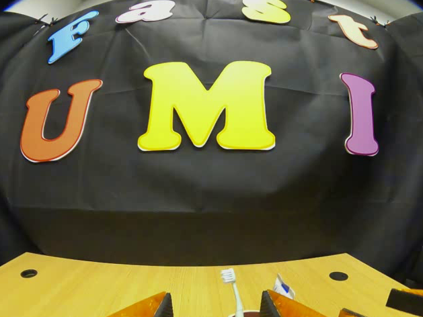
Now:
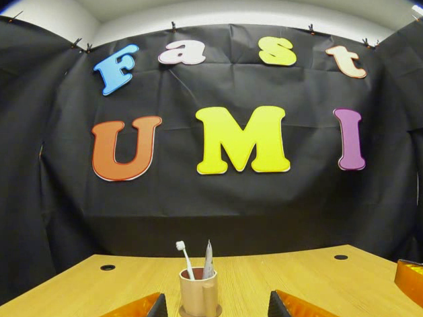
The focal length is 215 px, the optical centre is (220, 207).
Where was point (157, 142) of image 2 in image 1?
[91, 109]
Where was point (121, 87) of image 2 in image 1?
[68, 53]
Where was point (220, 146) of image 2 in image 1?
[173, 111]
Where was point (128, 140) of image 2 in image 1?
[60, 111]
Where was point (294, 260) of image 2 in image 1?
[271, 280]
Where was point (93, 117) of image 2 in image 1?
[32, 89]
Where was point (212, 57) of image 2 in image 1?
[181, 13]
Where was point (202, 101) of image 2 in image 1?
[157, 57]
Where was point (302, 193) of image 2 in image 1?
[290, 183]
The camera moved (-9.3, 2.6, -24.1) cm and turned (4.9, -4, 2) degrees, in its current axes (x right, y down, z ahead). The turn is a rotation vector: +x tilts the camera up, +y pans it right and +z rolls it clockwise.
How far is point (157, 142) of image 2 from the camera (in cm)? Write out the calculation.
Same point in image 1: (91, 109)
Lens distortion: too large to triangulate
Depth by eye ≈ 75.3 cm
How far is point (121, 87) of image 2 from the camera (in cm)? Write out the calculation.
Same point in image 1: (68, 53)
Lens distortion: too large to triangulate
Depth by eye ≈ 73.3 cm
